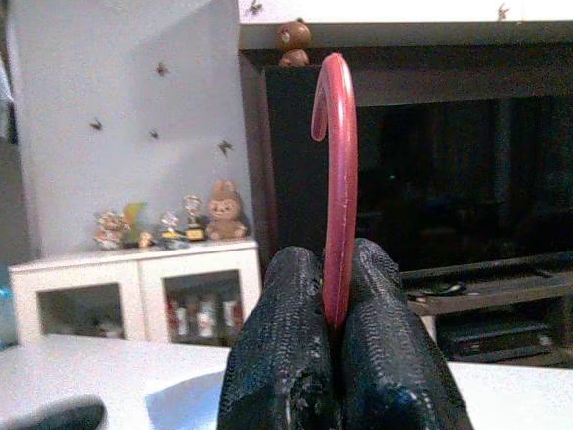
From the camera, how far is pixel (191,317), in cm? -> ~115.5 cm
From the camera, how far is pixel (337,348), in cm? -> ~6.9 cm
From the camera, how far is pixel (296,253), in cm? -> ~8.4 cm
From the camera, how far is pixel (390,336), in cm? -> ~6.1 cm
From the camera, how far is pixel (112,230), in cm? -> ~136.4 cm
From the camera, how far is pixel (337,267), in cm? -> ~6.8 cm
